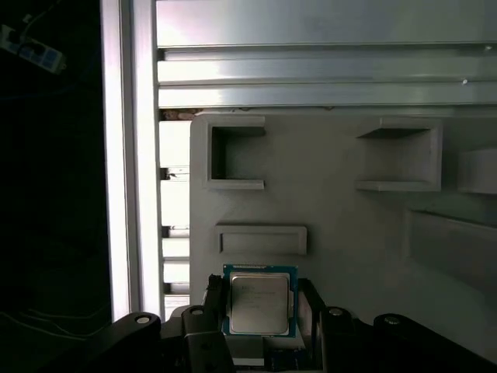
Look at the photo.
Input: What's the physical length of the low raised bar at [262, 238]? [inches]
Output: It measures roughly 2.3 in.
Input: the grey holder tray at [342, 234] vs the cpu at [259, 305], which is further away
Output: The grey holder tray is the farther one.
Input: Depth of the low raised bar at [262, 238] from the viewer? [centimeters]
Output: 19.5 cm, roughly.
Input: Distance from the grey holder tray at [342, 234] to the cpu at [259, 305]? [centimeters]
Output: They're about 7.9 cm apart.
